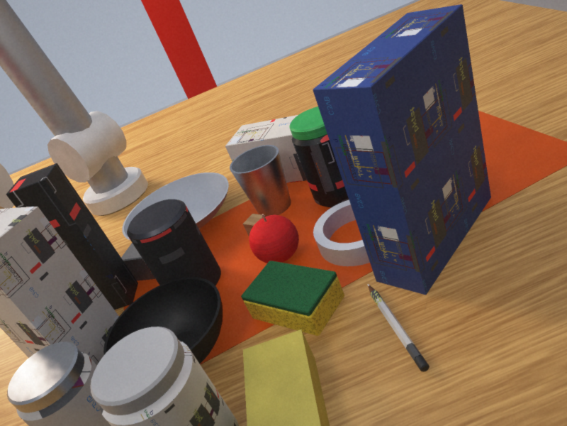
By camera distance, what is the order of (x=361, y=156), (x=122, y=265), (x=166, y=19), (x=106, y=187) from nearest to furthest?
(x=361, y=156), (x=122, y=265), (x=106, y=187), (x=166, y=19)

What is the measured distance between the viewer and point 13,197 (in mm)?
545

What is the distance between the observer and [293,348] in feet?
1.399

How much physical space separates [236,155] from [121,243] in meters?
0.233

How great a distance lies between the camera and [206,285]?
0.537 m

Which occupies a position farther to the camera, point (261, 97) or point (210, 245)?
point (261, 97)

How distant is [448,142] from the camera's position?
1.528ft

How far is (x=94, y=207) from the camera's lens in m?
0.888

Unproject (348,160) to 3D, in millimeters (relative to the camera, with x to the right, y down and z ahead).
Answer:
(56, -45, 428)

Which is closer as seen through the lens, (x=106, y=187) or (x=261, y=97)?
(x=106, y=187)

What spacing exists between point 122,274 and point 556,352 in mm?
491

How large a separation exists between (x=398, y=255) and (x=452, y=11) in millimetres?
226

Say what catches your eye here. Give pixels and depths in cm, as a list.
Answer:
- jar (56, 388): 41.1 cm
- pencil (399, 330): 44.4 cm
- box (410, 145): 41.6 cm
- cup (263, 179): 65.0 cm

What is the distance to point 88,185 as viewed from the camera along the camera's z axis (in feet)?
3.473

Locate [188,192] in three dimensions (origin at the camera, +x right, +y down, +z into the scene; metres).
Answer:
(-0.158, -0.035, 0.819)

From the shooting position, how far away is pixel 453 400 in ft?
1.251

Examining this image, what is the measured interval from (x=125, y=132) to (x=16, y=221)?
88.2 cm

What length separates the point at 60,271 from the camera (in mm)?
486
